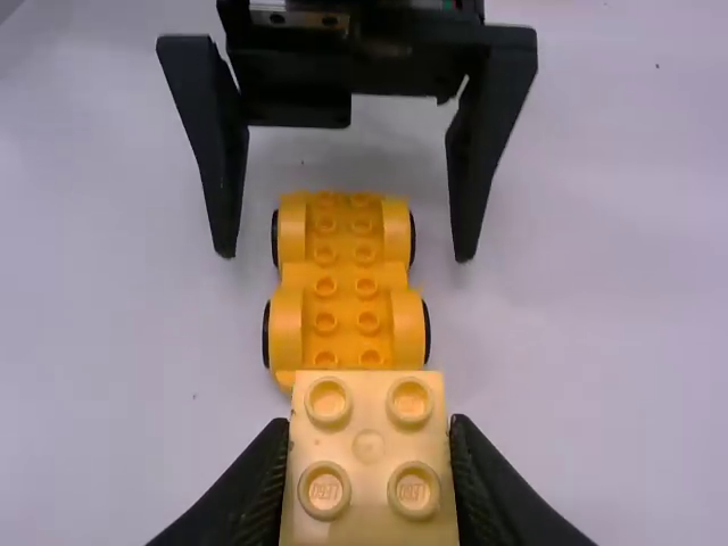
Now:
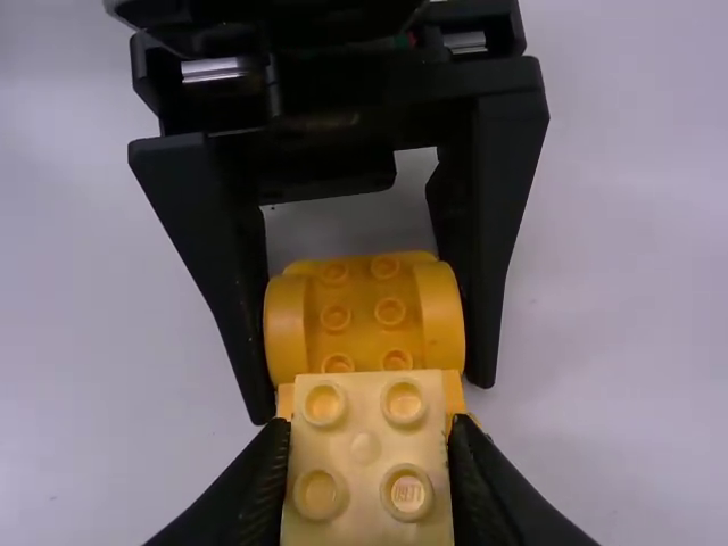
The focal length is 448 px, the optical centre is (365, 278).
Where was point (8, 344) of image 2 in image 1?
[99, 230]
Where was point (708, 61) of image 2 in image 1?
[630, 110]
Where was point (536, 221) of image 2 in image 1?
[494, 196]
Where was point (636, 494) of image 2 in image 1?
[537, 362]
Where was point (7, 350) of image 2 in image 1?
[98, 234]
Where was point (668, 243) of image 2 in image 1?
[583, 222]
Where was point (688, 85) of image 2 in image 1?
[614, 124]
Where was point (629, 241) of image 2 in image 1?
[557, 217]
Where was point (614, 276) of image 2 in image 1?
[543, 237]
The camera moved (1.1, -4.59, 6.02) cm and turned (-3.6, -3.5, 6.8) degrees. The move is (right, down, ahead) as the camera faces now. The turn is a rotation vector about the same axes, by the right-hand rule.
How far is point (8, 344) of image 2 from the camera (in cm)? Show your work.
In image 1: (99, 230)
Lens distortion: small
With the camera's turn undone = (99, 230) rotated by (3.6, 3.5, -6.8) degrees = (128, 233)
Disparity in x = 128 - 8 = 120 px
Pixels from centre = 128 - 365 = -237 px
Depth = (focal length * move right - pixels from centre * move ahead) / disparity = (448 * 1.1 - (-237) * 6.02) / 120 = (492.8 - (-1426.74)) / 120 = 1919.54 / 120 = 16.0 cm
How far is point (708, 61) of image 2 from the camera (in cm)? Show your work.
In image 1: (630, 110)
Lens distortion: small
With the camera's turn undone = (630, 110) rotated by (3.6, 3.5, -6.8) degrees = (651, 35)
Disparity in x = 651 - 708 = -57 px
Pixels from centre = 651 - 365 = 286 px
Depth = (focal length * move right - pixels from centre * move ahead) / disparity = (448 * 1.1 - 286 * 6.02) / (-57) = (492.8 - 1721.72) / (-57) = -1228.92 / (-57) = 21.6 cm
